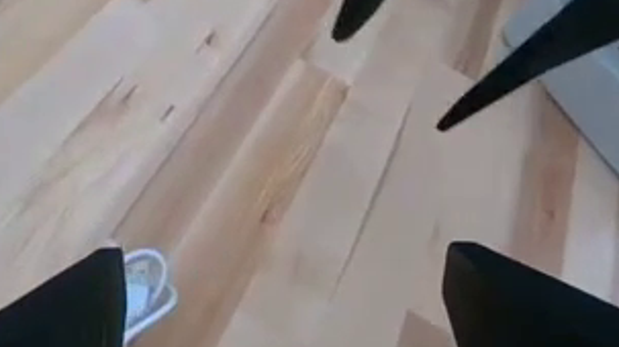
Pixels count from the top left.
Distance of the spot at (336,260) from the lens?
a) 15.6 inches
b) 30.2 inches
a
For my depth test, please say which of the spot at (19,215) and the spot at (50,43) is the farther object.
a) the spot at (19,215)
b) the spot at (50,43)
b
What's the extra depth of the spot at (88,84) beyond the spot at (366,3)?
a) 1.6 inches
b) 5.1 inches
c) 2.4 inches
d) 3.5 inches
b
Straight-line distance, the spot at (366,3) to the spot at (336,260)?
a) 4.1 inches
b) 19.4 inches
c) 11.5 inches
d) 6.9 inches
d
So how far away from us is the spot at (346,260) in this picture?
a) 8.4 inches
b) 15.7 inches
b
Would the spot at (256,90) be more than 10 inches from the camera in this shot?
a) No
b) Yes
b
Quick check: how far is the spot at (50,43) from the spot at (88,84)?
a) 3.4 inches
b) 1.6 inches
b
